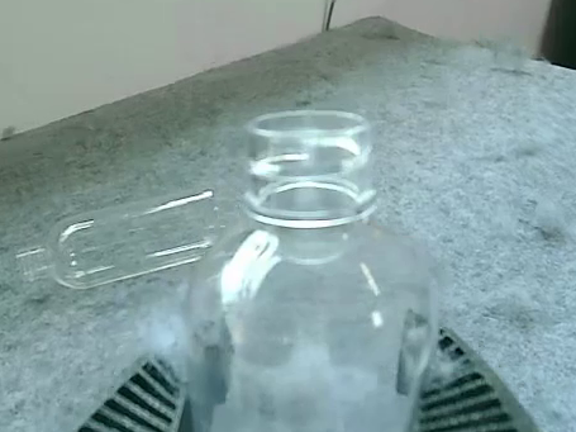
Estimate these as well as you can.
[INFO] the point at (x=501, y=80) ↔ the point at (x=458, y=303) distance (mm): 342
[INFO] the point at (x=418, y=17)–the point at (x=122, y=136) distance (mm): 521
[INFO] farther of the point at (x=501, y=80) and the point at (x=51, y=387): point at (x=501, y=80)
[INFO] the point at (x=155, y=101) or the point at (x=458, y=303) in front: point at (x=458, y=303)
